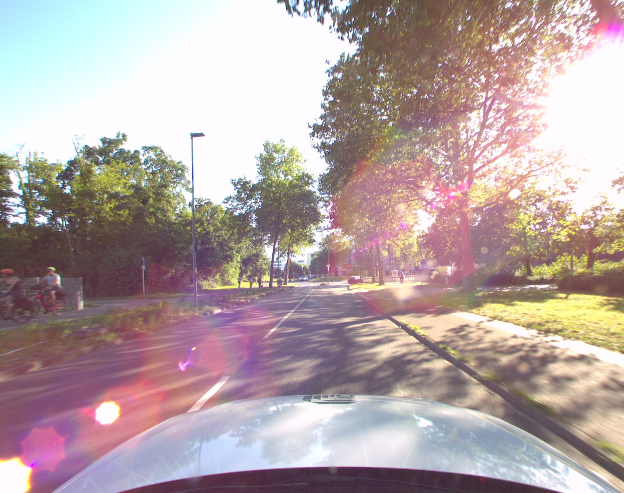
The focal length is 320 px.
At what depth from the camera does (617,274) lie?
55.6 feet

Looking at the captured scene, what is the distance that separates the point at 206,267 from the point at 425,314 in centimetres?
3814

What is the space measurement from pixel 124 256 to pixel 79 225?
768 centimetres

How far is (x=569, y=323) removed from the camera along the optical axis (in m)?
7.64

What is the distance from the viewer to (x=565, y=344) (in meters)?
6.01

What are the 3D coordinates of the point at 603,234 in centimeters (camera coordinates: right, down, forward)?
(1790, -75, 1898)

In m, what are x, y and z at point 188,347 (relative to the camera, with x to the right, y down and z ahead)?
(-2.69, 2.17, 6.89)

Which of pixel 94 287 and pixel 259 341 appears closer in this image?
pixel 259 341

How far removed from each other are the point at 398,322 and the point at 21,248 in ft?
96.2

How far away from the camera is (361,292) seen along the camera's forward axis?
2708cm

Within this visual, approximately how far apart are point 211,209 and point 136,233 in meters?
35.0

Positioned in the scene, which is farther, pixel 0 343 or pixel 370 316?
pixel 370 316

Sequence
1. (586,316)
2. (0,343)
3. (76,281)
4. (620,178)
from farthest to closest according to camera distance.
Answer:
1. (620,178)
2. (76,281)
3. (586,316)
4. (0,343)

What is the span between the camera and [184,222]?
45605 mm

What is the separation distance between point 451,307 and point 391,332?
600cm

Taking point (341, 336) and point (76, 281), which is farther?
point (76, 281)

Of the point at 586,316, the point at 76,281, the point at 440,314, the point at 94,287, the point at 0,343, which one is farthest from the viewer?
the point at 94,287

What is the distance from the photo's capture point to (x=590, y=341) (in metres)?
6.04

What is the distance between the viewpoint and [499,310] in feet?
35.2

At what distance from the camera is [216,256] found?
46727 mm

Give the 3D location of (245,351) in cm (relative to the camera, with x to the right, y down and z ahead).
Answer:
(-134, 210, 635)

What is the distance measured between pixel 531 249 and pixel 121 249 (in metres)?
35.5

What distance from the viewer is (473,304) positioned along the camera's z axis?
42.3 ft
